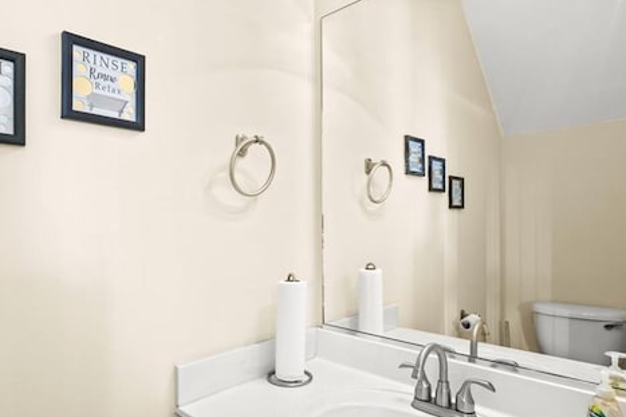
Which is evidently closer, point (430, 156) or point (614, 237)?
point (614, 237)

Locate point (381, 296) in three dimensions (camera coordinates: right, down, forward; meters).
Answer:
(0.22, 0.29, 1.33)

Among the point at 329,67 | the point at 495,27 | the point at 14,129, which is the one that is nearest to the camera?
the point at 14,129

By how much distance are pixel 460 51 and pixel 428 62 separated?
0.30 ft

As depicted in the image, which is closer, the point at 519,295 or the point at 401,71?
the point at 519,295

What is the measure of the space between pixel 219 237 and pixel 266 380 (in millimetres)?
451

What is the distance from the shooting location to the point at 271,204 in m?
1.30

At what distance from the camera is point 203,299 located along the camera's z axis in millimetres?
1093

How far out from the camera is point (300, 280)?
131cm

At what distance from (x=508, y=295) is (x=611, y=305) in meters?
0.21

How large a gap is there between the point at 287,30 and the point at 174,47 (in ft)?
1.50

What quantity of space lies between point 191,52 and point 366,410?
3.46 ft

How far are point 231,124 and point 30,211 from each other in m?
0.58

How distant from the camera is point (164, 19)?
1046 millimetres

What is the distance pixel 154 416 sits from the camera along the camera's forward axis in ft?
3.20

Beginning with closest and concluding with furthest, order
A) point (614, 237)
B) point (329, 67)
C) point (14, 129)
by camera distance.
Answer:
point (14, 129) → point (614, 237) → point (329, 67)

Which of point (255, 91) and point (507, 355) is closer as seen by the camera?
point (507, 355)

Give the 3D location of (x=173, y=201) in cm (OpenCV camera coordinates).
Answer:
(-36, -2, 103)

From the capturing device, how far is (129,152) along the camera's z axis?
95cm

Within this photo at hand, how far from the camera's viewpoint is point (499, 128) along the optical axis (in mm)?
1128

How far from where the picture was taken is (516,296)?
42.9 inches

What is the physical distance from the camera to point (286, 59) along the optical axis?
54.4 inches

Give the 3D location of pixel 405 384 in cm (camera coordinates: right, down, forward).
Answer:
(26, 50, 117)
